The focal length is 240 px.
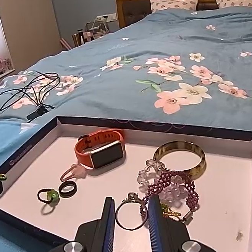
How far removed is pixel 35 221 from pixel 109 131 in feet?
0.515

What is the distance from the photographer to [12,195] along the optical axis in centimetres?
26.8

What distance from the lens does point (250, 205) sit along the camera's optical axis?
19.8cm

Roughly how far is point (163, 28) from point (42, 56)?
5.548ft

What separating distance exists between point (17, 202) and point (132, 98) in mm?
376

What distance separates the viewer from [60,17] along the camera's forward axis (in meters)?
2.717

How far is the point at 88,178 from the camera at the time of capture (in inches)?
10.83

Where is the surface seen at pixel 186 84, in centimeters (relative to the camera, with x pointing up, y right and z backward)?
(11.2, 16.0, -60.2)

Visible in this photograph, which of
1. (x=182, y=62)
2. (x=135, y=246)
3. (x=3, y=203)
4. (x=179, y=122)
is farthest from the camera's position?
(x=182, y=62)

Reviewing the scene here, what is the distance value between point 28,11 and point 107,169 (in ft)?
8.982

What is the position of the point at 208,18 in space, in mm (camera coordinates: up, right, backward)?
(861, 639, -1637)

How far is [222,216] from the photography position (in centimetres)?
19.7

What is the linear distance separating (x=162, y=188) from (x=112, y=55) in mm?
907

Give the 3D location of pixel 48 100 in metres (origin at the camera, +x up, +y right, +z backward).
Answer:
(0.097, -0.286, -0.833)

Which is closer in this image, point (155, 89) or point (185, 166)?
point (185, 166)

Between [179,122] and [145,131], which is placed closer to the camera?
[145,131]

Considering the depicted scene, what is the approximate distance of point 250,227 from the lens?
0.581ft

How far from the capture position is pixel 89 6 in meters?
2.472

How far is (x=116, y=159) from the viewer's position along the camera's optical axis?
0.963ft

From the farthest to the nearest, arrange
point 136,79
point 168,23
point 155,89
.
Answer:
point 168,23 → point 136,79 → point 155,89

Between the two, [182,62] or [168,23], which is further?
[168,23]

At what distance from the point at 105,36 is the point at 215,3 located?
1013 mm

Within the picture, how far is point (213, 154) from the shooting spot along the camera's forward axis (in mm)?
275
